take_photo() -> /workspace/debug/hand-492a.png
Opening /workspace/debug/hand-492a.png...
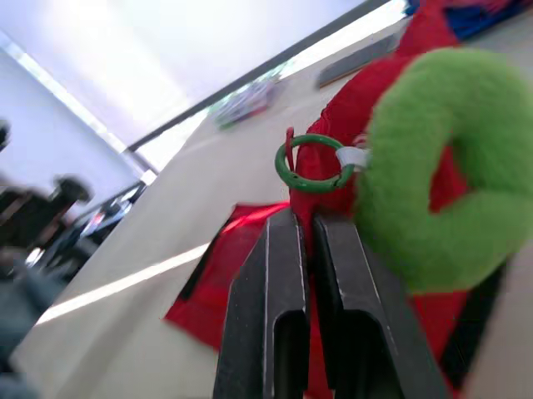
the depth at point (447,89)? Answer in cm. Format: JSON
{"estimate_cm": 8.4}

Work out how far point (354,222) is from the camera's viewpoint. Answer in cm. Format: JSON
{"estimate_cm": 8.8}

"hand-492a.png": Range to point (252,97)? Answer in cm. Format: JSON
{"estimate_cm": 71.1}

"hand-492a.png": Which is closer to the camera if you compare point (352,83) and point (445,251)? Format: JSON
{"estimate": "point (445,251)"}

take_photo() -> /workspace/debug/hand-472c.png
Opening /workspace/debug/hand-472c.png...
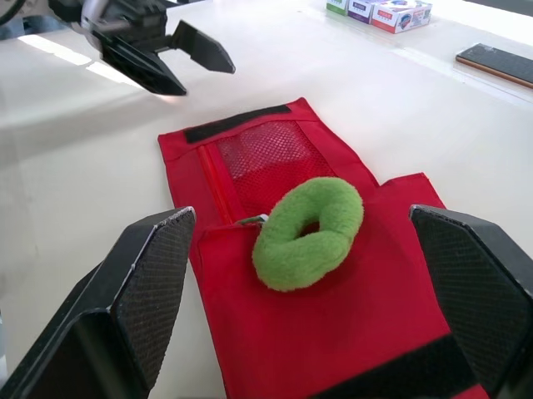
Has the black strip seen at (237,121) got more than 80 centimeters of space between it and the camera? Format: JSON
{"estimate": false}

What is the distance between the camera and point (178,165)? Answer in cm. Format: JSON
{"estimate_cm": 32.2}

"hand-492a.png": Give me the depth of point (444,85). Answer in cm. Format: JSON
{"estimate_cm": 8.4}

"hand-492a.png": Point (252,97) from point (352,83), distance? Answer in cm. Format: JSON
{"estimate_cm": 62.9}

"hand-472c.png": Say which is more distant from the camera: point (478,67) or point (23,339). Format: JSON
{"estimate": "point (478,67)"}

